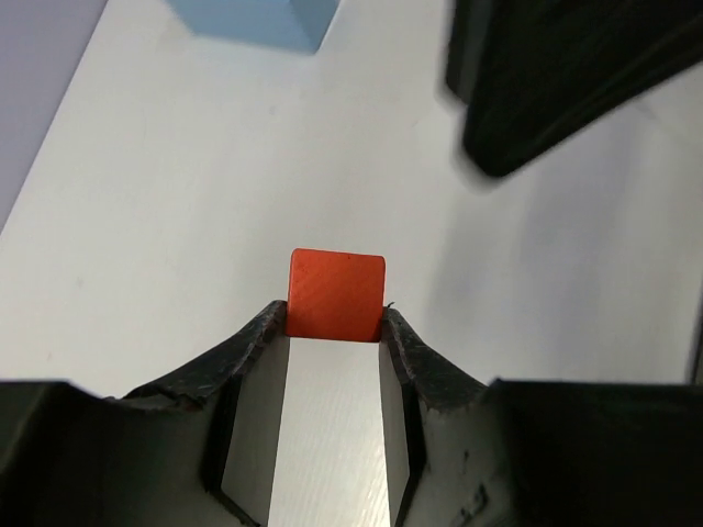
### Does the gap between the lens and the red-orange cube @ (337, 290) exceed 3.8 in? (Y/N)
Y

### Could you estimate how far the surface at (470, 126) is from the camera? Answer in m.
Maybe 0.101 m.

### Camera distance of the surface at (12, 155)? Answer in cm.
That's 49.1 cm.

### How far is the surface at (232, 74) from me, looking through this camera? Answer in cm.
About 46.6 cm.

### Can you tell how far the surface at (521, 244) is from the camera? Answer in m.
About 0.351 m.

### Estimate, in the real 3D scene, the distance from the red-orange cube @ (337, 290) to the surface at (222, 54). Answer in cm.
Roughly 44.3 cm in a straight line.

